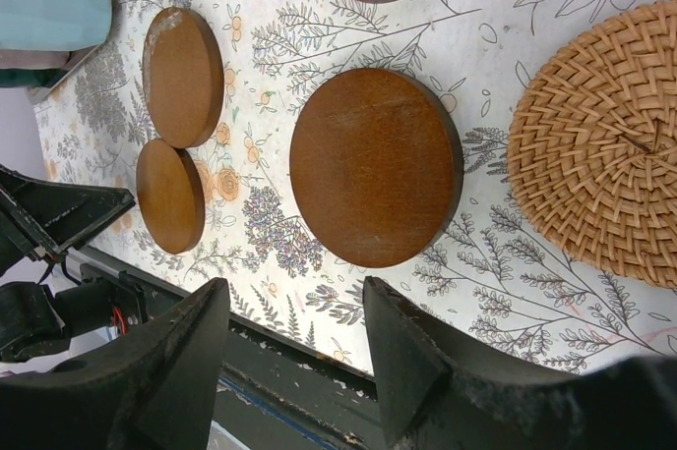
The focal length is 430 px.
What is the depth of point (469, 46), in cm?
19.1
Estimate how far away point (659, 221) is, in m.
0.151
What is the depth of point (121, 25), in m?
0.413
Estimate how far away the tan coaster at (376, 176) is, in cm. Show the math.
Physical span ~ 10.5 cm
Edge pixels: (376, 69), (376, 266)
Apparent span = 266 - 69 = 197 px
Depth = focal length * physical span / apparent span = 430 * 10.5 / 197 = 22.9 cm
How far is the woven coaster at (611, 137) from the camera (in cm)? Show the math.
Physical span ~ 9.3 cm
Edge pixels: (609, 20), (609, 270)
Apparent span = 270 - 20 = 250 px
Depth = focal length * physical span / apparent span = 430 * 9.3 / 250 = 16.0 cm
